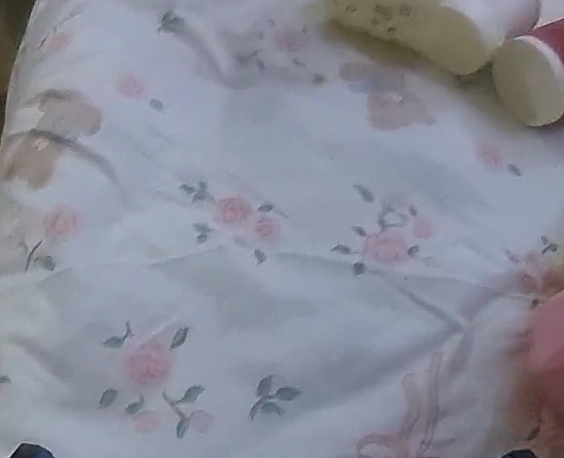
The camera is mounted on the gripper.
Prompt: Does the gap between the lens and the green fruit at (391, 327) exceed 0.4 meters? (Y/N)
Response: There isn't a green fruit in this view.

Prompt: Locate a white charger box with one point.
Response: I don't see the white charger box anywhere in the frame.

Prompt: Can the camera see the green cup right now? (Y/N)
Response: N

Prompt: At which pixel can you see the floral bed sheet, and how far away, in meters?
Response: (236, 287), 0.23 meters

